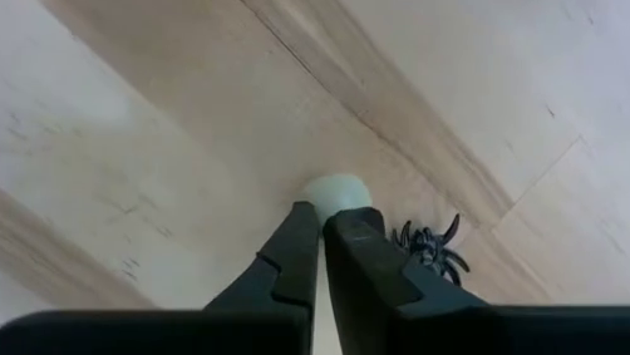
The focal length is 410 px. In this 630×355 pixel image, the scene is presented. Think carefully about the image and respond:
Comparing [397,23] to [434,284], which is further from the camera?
[397,23]

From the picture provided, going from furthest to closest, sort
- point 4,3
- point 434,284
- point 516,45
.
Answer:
point 516,45
point 4,3
point 434,284

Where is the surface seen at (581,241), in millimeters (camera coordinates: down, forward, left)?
(22, 148, -93)

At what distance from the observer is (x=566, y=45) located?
0.129 meters

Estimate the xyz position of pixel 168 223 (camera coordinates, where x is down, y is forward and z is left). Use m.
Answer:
(0.013, 0.115, 0.042)

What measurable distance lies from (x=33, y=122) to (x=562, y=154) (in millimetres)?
159

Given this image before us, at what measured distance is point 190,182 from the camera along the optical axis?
114 mm

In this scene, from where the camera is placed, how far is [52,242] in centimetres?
10.9

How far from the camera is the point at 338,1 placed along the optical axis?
0.111 meters

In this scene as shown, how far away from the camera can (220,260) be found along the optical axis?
0.397 feet

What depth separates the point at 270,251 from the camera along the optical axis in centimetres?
7.7

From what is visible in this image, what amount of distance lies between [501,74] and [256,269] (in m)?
0.099

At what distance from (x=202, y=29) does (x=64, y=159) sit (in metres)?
0.051

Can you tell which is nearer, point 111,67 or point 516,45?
point 111,67

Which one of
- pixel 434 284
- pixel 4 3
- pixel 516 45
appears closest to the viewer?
pixel 434 284

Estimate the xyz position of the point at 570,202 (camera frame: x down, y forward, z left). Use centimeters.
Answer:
(0.8, 14.3, -8.6)

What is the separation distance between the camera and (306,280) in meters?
0.067

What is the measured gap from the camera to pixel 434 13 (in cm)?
11.7

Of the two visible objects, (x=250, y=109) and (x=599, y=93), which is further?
(x=599, y=93)

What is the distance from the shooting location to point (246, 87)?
11.1cm

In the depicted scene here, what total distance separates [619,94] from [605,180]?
0.029 metres

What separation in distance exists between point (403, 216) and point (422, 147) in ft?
0.073

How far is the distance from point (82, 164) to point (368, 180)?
8.1cm
